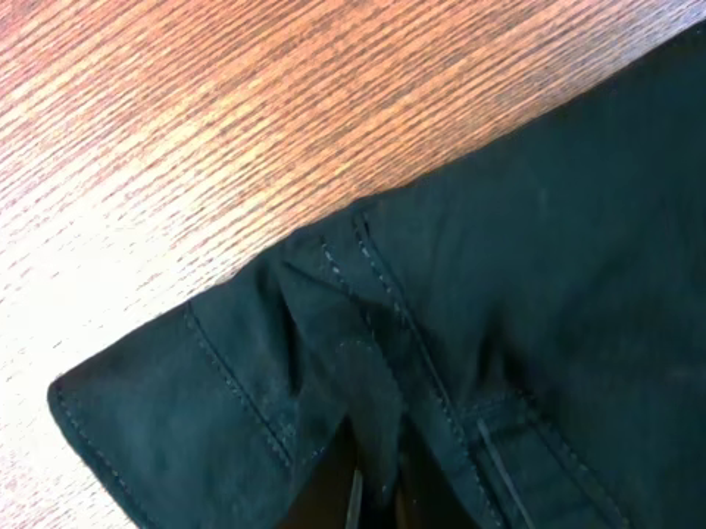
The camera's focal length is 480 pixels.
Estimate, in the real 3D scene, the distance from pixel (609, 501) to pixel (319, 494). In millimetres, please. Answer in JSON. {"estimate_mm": 104}
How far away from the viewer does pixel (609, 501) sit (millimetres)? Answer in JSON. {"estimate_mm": 126}
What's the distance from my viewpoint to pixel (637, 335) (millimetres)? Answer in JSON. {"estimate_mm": 124}
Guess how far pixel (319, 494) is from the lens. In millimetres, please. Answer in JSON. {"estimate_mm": 62}
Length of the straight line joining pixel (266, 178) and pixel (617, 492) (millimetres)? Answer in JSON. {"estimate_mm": 129}
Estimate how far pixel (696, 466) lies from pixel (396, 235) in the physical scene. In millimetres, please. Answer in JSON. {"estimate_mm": 104}
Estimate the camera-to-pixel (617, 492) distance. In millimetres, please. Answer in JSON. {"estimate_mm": 126}
